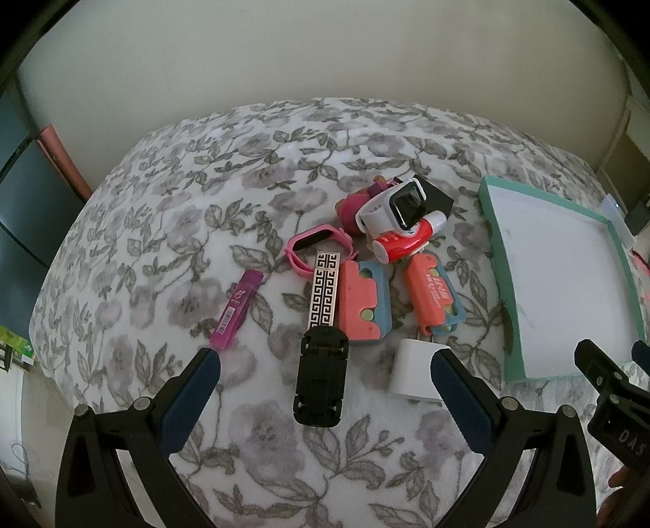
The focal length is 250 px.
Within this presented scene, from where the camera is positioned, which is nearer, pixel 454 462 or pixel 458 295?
pixel 454 462

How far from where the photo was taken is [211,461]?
0.156 metres

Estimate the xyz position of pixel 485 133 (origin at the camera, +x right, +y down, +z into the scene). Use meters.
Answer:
(0.297, -0.270, 0.330)

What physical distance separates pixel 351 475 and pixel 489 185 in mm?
333

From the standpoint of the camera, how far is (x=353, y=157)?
1.008ft

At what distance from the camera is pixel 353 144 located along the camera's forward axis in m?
0.321

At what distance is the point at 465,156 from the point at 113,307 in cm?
53.2

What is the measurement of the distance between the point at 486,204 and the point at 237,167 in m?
0.340

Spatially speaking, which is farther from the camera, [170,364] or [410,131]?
[410,131]

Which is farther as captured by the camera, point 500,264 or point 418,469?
point 500,264

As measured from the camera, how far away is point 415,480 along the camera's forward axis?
137 millimetres

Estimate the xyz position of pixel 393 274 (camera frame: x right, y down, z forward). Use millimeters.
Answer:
(63, -5, 223)

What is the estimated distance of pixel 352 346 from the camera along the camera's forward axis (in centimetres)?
19.7

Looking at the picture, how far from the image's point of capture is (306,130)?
363 mm

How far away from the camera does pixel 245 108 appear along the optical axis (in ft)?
1.508

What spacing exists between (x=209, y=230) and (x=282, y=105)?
35.2 centimetres

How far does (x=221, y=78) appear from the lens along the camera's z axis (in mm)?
424

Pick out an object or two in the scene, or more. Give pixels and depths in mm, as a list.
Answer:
- charger [414, 370]: 158 mm
- magenta lead case [237, 310]: 213 mm
- black-and-silver key-pattern plate [323, 289]: 199 mm
- bedspread [228, 174]: 330 mm
- black toy car [320, 375]: 164 mm
